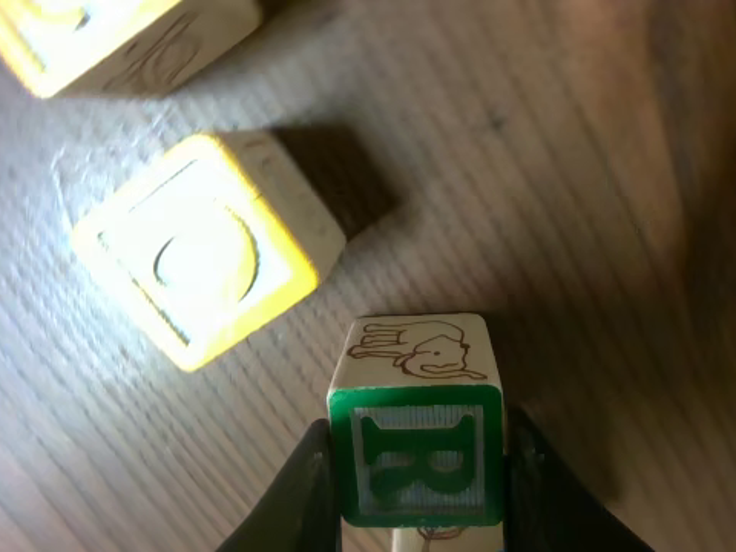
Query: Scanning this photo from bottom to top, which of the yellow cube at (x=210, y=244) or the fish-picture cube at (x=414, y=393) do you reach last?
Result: The yellow cube
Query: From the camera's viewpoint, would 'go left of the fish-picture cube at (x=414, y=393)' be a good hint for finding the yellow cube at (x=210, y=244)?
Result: Yes
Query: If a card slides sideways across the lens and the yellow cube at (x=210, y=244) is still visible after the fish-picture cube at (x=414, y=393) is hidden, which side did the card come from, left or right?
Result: Right
